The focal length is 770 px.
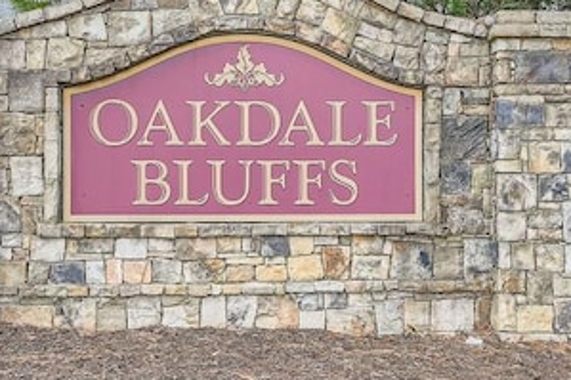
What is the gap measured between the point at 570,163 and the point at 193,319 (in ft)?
7.35

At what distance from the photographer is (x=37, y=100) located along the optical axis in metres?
4.19

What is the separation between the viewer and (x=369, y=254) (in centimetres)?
439

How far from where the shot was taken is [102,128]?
425cm

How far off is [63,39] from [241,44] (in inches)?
38.9

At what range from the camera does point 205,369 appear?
366cm

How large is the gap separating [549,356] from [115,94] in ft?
8.76

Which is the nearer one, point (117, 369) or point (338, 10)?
point (117, 369)

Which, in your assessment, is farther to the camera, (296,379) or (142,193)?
(142,193)

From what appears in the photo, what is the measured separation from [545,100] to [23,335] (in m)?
3.09

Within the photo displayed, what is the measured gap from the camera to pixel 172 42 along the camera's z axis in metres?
4.20

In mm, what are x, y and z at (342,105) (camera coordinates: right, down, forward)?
(322, -479, 4374)

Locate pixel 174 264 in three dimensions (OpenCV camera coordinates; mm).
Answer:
(-617, 409, 4302)

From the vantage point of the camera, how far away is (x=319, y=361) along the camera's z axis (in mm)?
3809

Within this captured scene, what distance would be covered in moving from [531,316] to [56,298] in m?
2.60

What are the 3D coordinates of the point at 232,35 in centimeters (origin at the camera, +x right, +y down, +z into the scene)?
(-30, -87, 428)

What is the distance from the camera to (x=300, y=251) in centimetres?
436

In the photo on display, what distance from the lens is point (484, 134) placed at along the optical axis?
4421 millimetres

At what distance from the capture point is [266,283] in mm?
4344

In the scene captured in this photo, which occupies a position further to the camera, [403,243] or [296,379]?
[403,243]

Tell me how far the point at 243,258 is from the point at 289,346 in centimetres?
57
